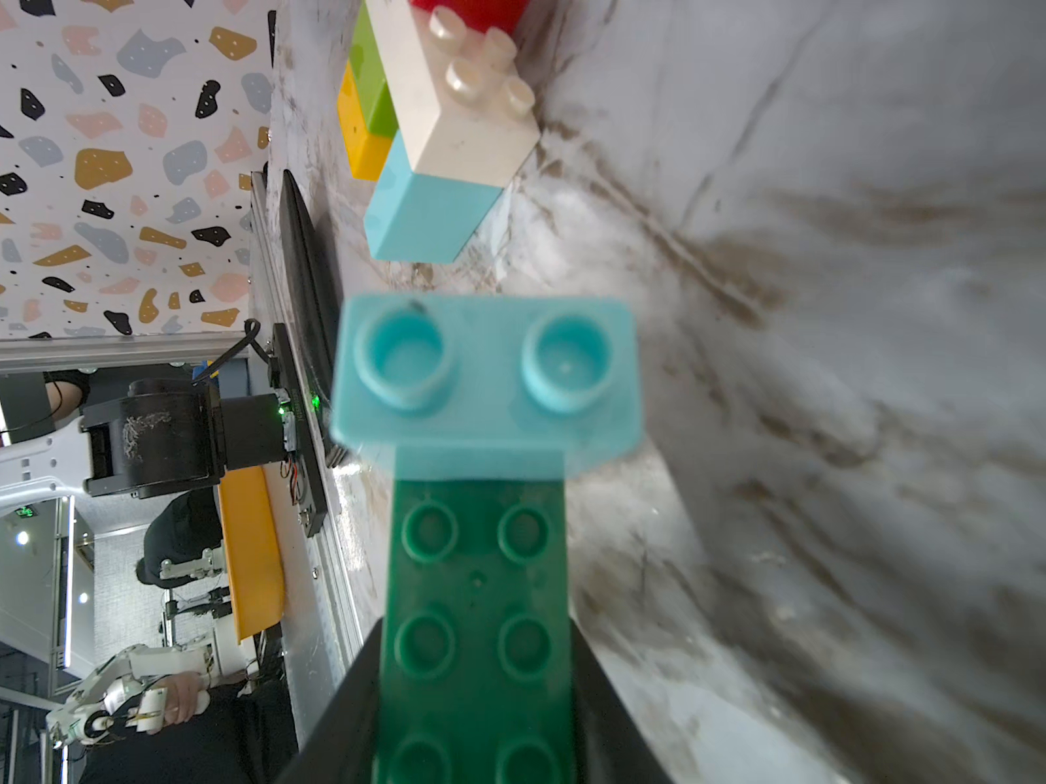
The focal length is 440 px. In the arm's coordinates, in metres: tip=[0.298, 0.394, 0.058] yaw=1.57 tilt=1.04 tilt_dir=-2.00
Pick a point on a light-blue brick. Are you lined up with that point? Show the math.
Light-blue brick: pixel (426, 213)
Going straight down, the gripper lands at: (602, 588)
Gap right in the image ≈ -0.050 m
Gap up in the image ≈ 0.097 m
Image right, in the arm's axes = (cos(yaw), sin(yaw)) = (cos(1.57), sin(1.57)) = (0.001, 1.000)
Image up, in the arm's axes = (-sin(yaw), cos(yaw)) = (-1.000, 0.001)
Move = gap right · image right + gap up · image up = -0.050 · (0.001, 1.000) + 0.097 · (-1.000, 0.001) = (-0.097, -0.050) m
Target = tip + move = (0.298, 0.394) + (-0.097, -0.050) = (0.201, 0.344) m
Distance to move = √((-0.097)² + (-0.050)²) = 0.109 m
Lined up (within 0.02 m)? 0.109 ≥ 0.02, so no
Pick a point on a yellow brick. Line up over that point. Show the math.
Yellow brick: pixel (365, 145)
Going straight down, the gripper lands at: (602, 588)
Gap right in the image ≈ -0.073 m
Gap up in the image ≈ 0.120 m
Image right, in the arm's axes = (cos(yaw), sin(yaw)) = (cos(1.57), sin(1.57)) = (0.001, 1.000)
Image up, in the arm's axes = (-sin(yaw), cos(yaw)) = (-1.000, 0.001)
Move = gap right · image right + gap up · image up = -0.073 · (0.001, 1.000) + 0.120 · (-1.000, 0.001) = (-0.120, -0.073) m
Target = tip + move = (0.298, 0.394) + (-0.120, -0.073) = (0.178, 0.321) m
Distance to move = √((-0.120)² + (-0.073)²) = 0.140 m
Lined up before the move (within 0.02 m)? 0.140 ≥ 0.02, so no
